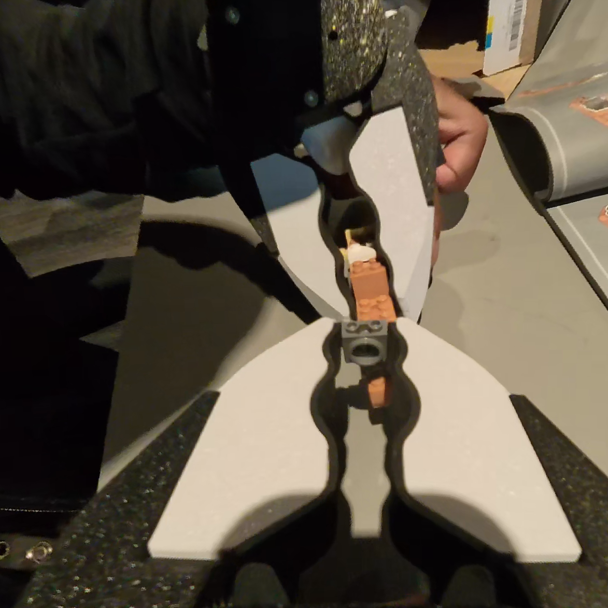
Compute the depth of the point at <521, 482> in camera coordinates. Answer in centimeters. Digits only.

6.6

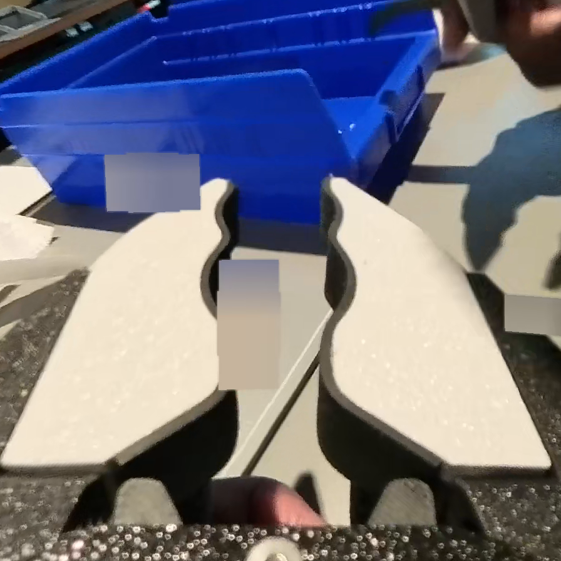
Compute the depth of the point at <25, 429> in camera coordinates. Answer in centimeters. Digits only.

6.8

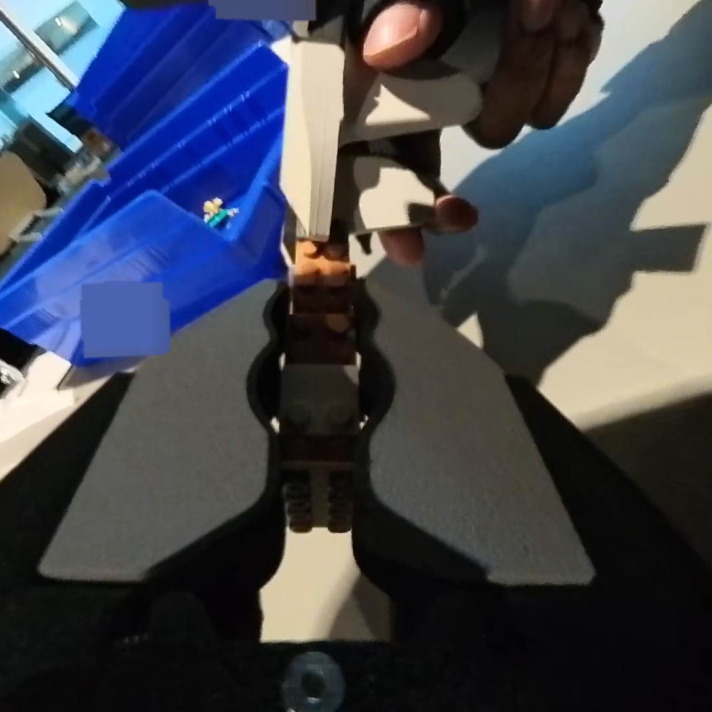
Compute the depth of the point at <528, 525> in camera coordinates. Answer in centimeters. Digits only.

7.1

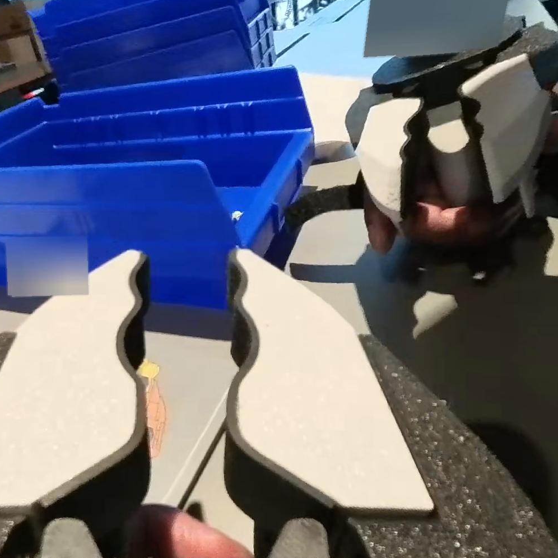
Compute the depth of the point at <472, 357> in camera coordinates. Answer in centimeters. Digits only.

24.5

